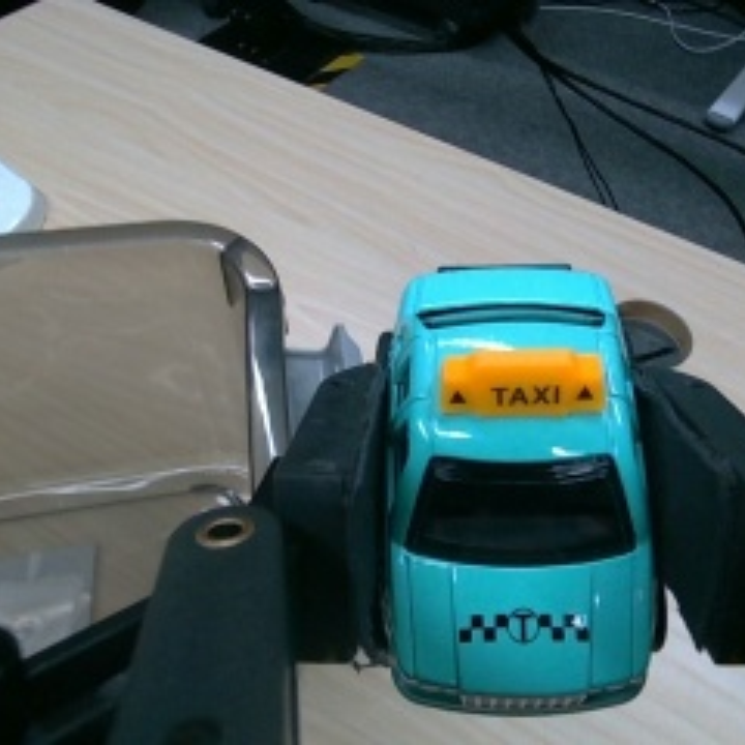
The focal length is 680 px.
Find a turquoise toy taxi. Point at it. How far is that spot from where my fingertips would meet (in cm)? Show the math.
Where the fingertips would meet: pixel (505, 411), depth ≈ 11.2 cm
Turquoise toy taxi: pixel (516, 498), depth ≈ 8.4 cm
Forward = object depth − fingertip depth = 8.4 − 11.2 = -2.8 cm
Right of the fingertips ≈ -0.1 cm
Down from the fingertips ≈ 0.9 cm
Straight-line distance = √(forward² + right² + down²) = √((-2.8)² + (-0.1)² + 0.9²) = 2.9 cm
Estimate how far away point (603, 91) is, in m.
1.671
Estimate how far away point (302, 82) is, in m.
1.611
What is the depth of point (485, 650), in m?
0.081
